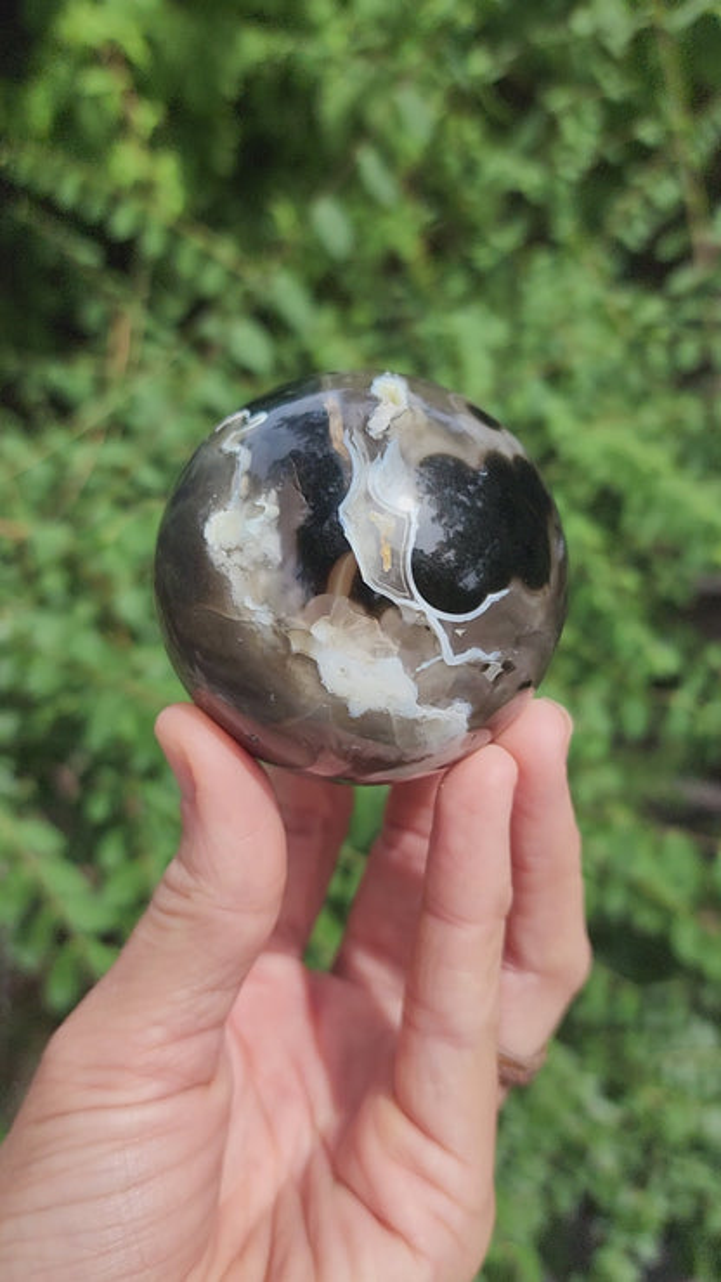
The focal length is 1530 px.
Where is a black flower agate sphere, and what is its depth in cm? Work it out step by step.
Pixel: (361, 576)
Endpoints: (163, 517), (555, 638)
Apparent span = √((555 − 163)² + (638 − 517)²) = 410 px
Actual span ≈ 7.1 cm
Distance from the camera = focal length × actual span ÷ apparent span = 1530 × 7.1 ÷ 410 = 26.5 cm
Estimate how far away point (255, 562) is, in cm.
26.1
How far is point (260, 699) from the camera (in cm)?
26.4
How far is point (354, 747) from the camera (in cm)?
26.6
